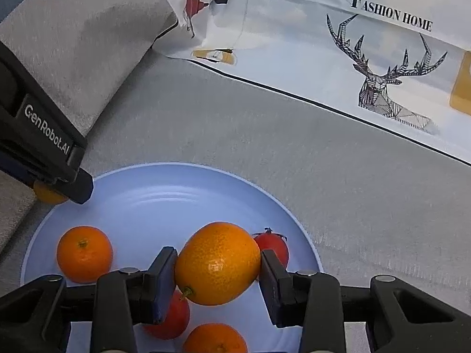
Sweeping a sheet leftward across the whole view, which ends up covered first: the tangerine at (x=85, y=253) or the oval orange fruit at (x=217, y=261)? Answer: The oval orange fruit.
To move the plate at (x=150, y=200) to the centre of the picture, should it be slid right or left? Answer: Right.
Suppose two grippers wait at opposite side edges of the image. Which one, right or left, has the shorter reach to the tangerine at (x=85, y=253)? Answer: Left.
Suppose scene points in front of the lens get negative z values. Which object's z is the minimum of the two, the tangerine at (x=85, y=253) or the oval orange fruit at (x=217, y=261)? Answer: The tangerine.
